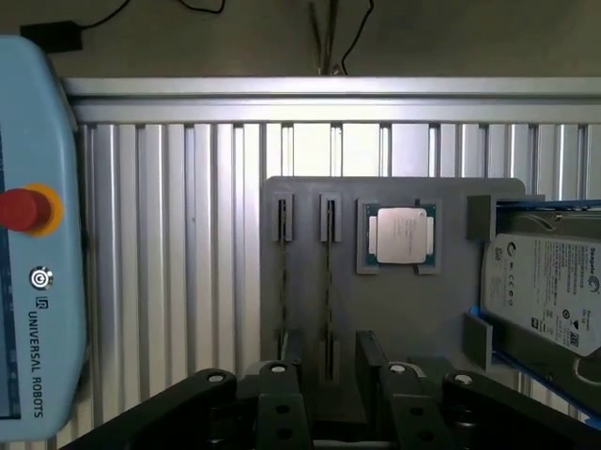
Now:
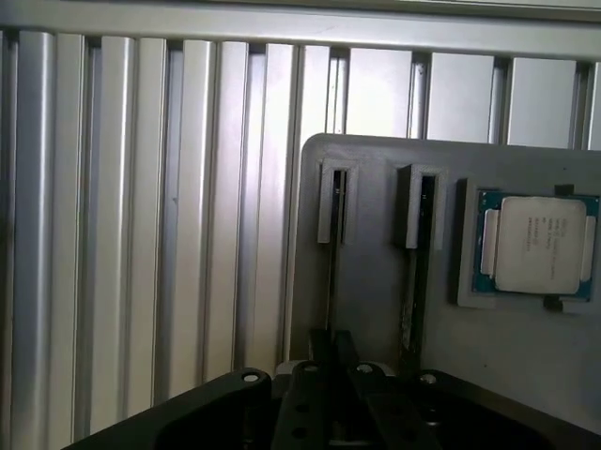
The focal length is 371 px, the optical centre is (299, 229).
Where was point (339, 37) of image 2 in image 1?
[285, 117]
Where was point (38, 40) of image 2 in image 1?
[107, 129]
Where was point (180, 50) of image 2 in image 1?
[192, 130]
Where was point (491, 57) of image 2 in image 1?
[377, 124]
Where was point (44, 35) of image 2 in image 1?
[111, 126]
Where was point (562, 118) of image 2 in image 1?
[421, 158]
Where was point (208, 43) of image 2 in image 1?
[209, 125]
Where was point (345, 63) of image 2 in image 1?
[291, 132]
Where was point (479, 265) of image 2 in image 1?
[368, 248]
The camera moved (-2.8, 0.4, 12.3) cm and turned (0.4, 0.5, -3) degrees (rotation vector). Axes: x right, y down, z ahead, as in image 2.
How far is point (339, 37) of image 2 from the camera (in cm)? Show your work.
Match in image 1: (285, 117)
Lens distortion: small
Without the rotation = (285, 117) rotated by (-0.4, -0.5, 3) degrees = (288, 119)
Parallax in y = 119 - 37 = 82 px
Pixels from centre = 119 - 229 = -110 px
Depth = (focal length * move down - pixels from centre * move ahead) / parallax = (371 * 0.4 - (-110) * 12.3) / 82 = (148.4 - (-1353)) / 82 = 1501.4 / 82 = 18.3 cm
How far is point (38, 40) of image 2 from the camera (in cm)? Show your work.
Match in image 1: (107, 129)
Lens distortion: small
Without the rotation = (107, 129) rotated by (-0.4, -0.5, 3) degrees = (109, 121)
Parallax in y = 121 - 40 = 81 px
Pixels from centre = 121 - 229 = -108 px
Depth = (focal length * move down - pixels from centre * move ahead) / parallax = (371 * 0.4 - (-108) * 12.3) / 81 = (148.4 - (-1328.4)) / 81 = 1476.8 / 81 = 18.2 cm
